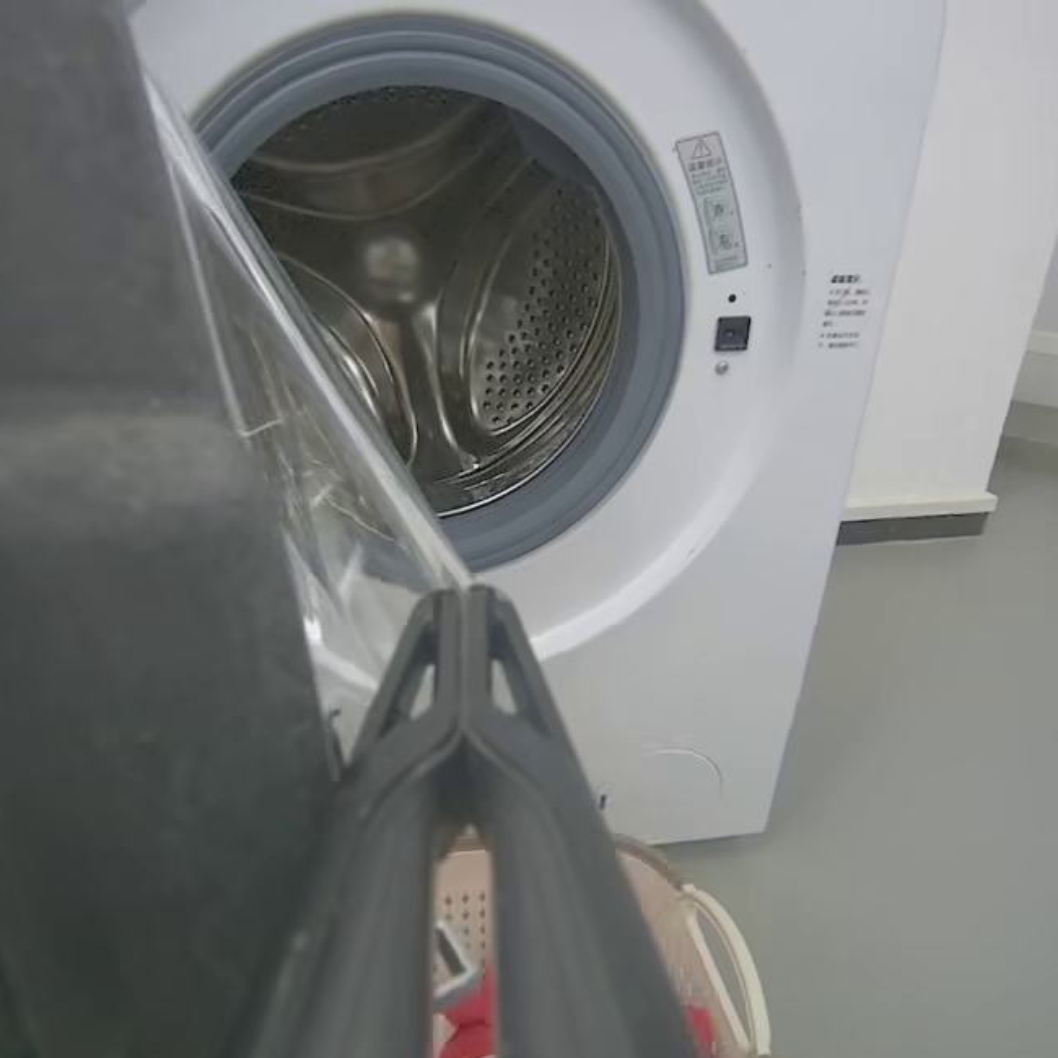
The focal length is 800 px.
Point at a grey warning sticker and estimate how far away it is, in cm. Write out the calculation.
Pixel: (705, 165)
Endpoints: (696, 137), (732, 267)
Size in the image = √((732 − 696)² + (267 − 137)²) = 135 px
Real size ≈ 8.0 cm
Distance = focal length × real size / size in the image = 800 × 8.0 / 135 = 47.4 cm
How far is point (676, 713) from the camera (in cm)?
65.5
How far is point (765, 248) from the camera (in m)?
0.501
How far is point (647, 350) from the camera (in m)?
0.525
